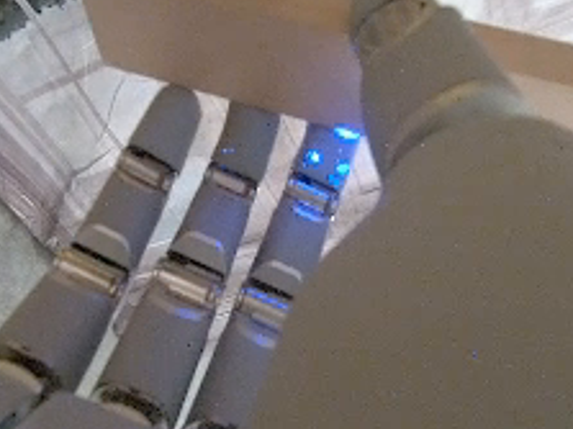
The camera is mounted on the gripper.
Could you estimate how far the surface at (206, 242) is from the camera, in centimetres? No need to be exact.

14 centimetres

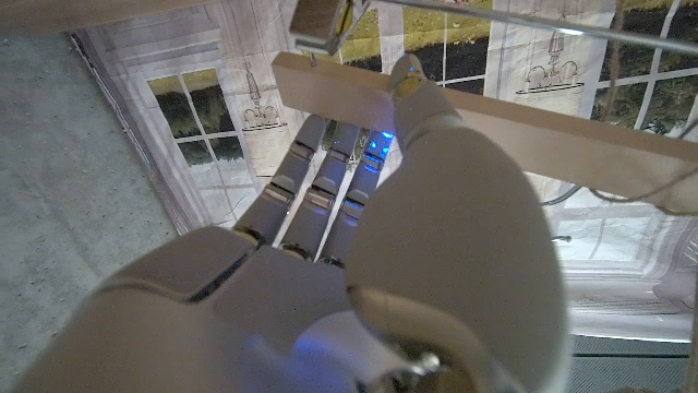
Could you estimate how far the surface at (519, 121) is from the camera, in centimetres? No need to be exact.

11 centimetres

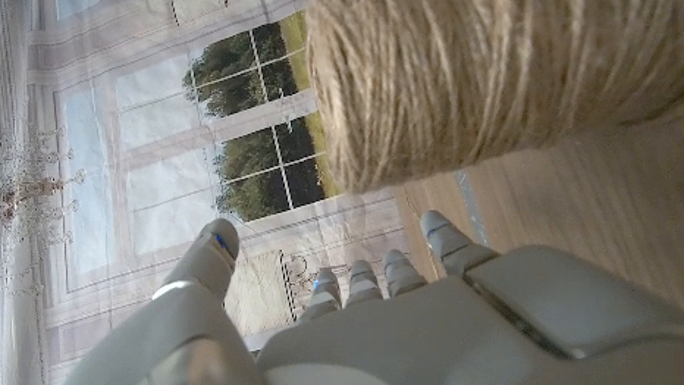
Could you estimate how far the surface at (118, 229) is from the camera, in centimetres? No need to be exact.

53 centimetres

